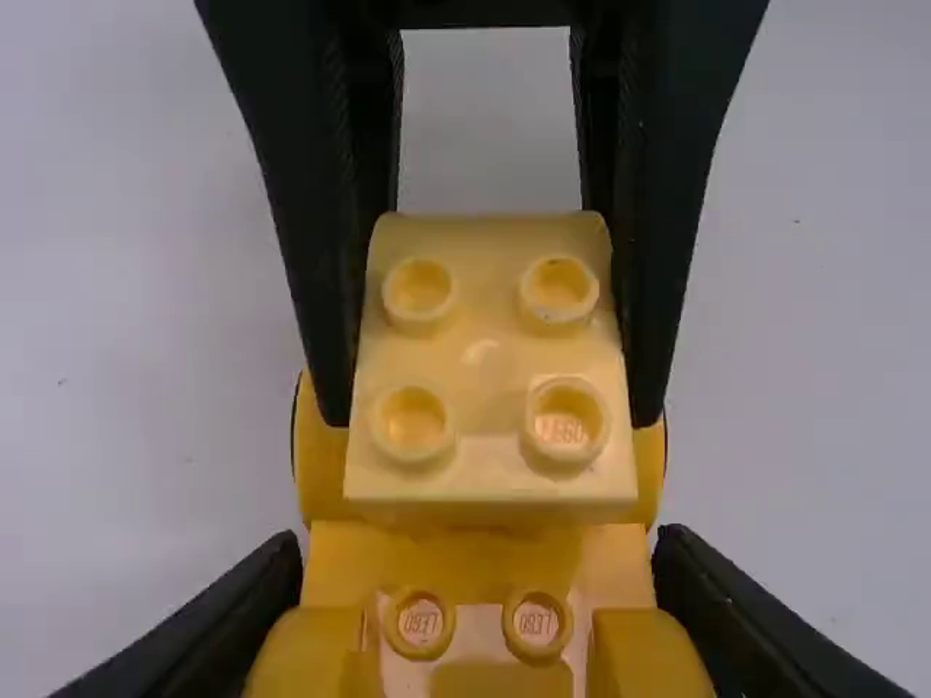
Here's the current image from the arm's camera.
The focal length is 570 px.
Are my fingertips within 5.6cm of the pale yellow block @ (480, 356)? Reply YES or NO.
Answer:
YES
